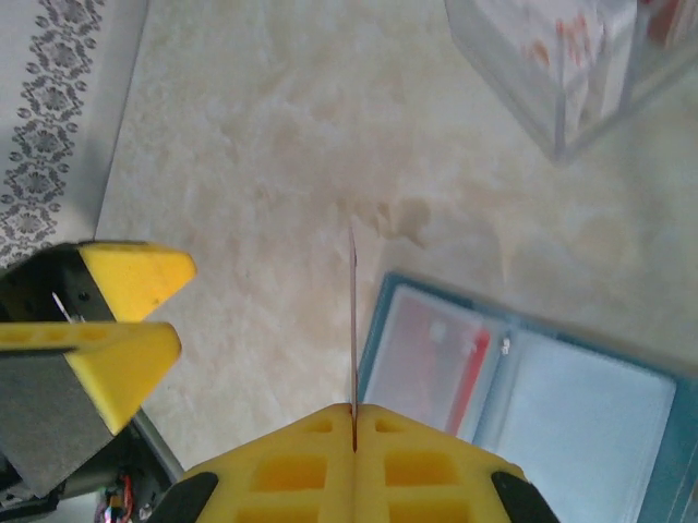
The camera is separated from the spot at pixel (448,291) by 23.0 centimetres.
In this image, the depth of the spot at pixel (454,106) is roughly 24.0 centimetres.
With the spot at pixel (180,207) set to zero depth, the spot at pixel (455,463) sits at -38.2 centimetres.
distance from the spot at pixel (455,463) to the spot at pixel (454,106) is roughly 21.6 centimetres
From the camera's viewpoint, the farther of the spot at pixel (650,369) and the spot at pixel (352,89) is the spot at pixel (352,89).
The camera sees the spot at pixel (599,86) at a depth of 16.3 centimetres.
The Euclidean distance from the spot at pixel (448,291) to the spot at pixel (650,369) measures 9.6 centimetres.
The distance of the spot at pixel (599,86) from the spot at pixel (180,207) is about 39.5 centimetres.
